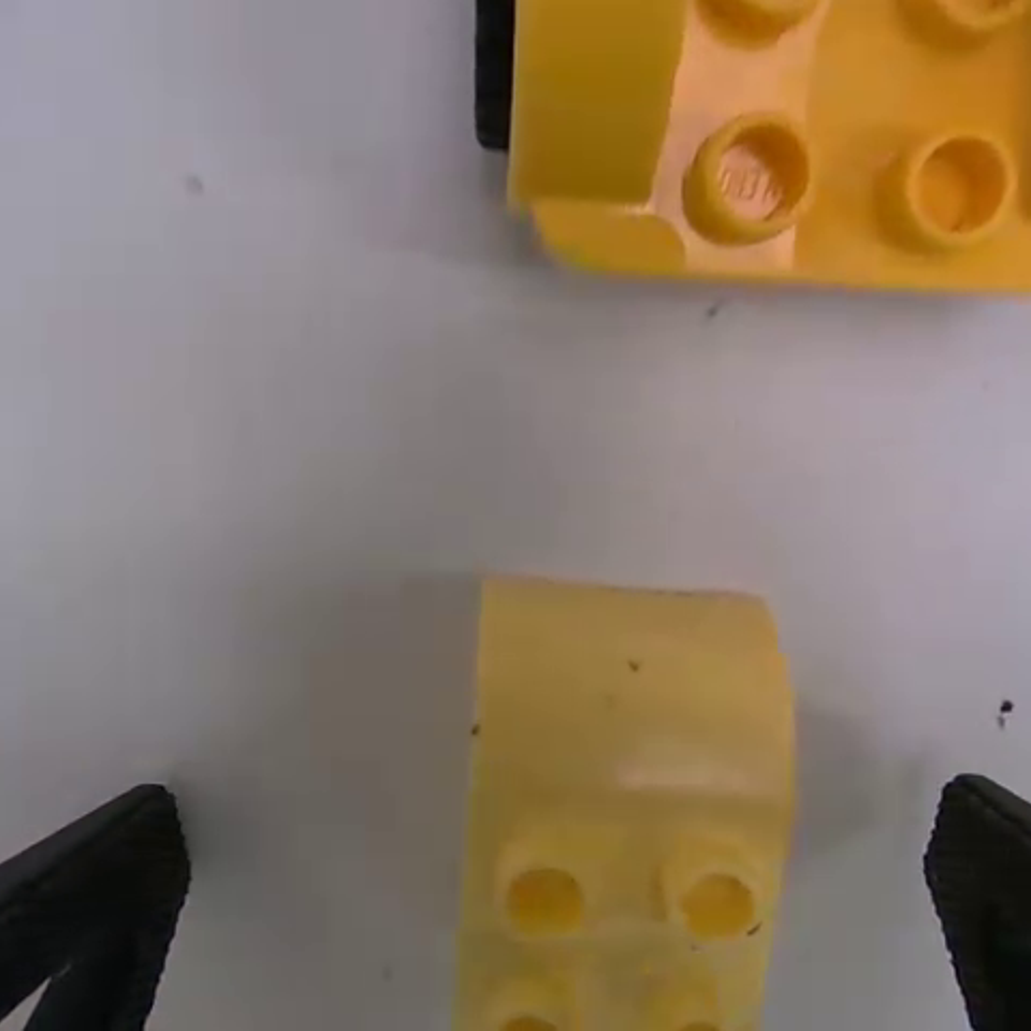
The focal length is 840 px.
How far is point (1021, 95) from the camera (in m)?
0.066
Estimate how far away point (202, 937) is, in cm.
10.2
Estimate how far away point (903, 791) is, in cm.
10.4
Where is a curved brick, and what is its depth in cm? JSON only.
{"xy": [636, 688], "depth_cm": 8.1}
